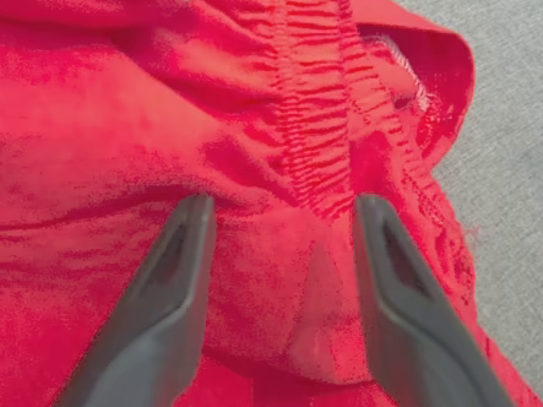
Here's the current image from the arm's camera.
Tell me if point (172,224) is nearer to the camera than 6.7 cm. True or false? False
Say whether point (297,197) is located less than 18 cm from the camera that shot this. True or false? True
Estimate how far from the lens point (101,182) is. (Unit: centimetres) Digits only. 10.5
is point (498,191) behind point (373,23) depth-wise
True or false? True
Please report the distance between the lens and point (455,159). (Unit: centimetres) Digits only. 23.6
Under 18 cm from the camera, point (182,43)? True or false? True
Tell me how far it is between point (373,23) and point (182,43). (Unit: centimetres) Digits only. 10.1
